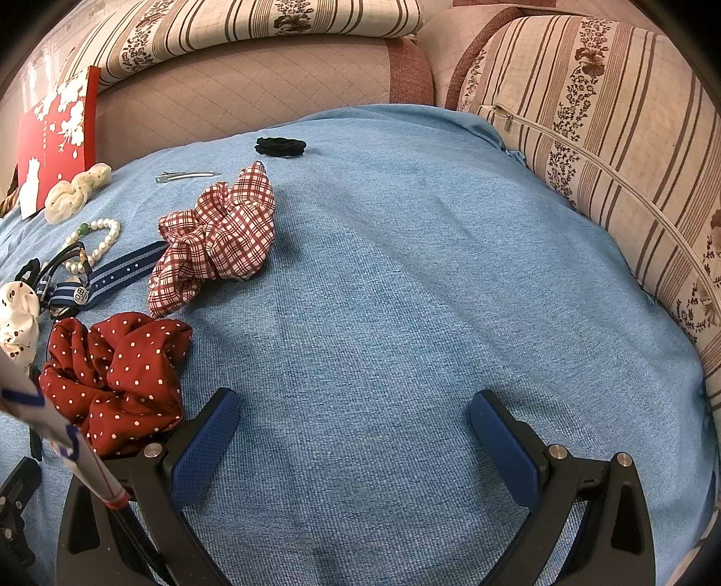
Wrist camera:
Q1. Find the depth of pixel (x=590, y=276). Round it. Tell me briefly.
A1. Looks like 6 inches.

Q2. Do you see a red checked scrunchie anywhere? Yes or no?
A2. yes

